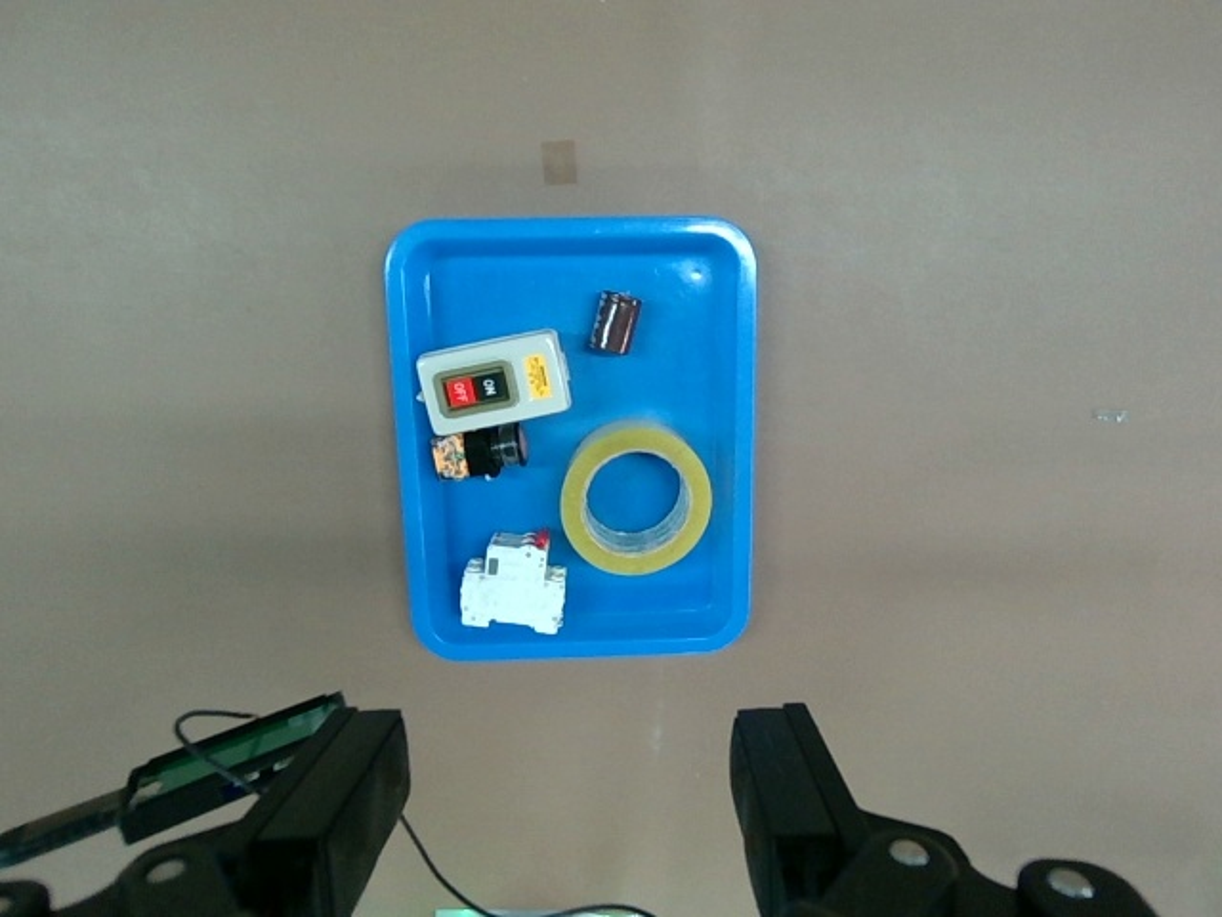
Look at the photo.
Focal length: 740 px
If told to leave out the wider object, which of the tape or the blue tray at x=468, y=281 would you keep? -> The tape
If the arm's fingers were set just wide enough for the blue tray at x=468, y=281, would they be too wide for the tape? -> Yes
